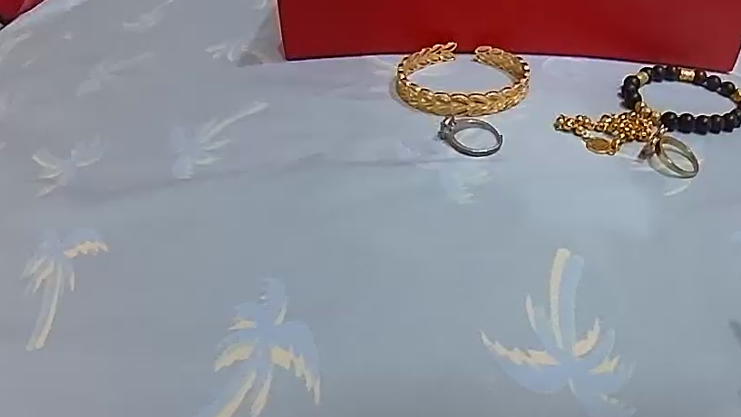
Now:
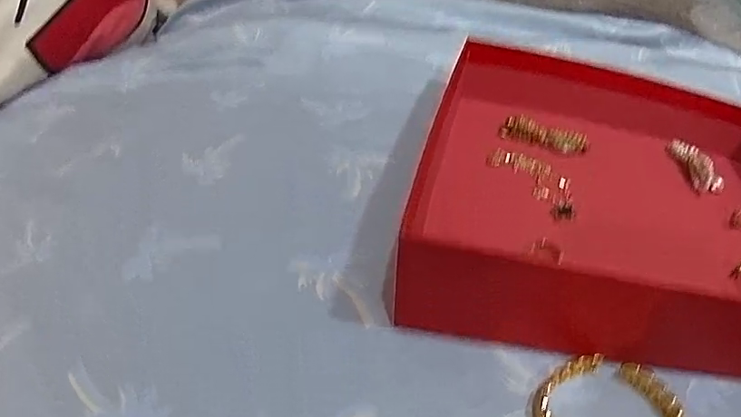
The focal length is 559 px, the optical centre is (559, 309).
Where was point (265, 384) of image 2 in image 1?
[183, 110]
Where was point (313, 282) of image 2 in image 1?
[225, 54]
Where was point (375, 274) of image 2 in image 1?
[274, 38]
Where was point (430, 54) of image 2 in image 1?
out of view
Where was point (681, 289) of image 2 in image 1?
out of view
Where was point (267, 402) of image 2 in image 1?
[183, 118]
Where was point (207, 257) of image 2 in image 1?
[143, 64]
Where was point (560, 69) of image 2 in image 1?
out of view
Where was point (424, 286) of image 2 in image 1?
[302, 11]
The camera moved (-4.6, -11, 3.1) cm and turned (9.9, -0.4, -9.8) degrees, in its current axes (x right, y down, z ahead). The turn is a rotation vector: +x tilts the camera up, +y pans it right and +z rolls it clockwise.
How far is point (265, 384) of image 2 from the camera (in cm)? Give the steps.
In image 1: (183, 110)
Lens distortion: too large to triangulate
Estimated depth ≈ 18.4 cm
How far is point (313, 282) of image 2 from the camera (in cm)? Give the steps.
In image 1: (225, 54)
Lens distortion: too large to triangulate
Estimated depth ≈ 22.7 cm
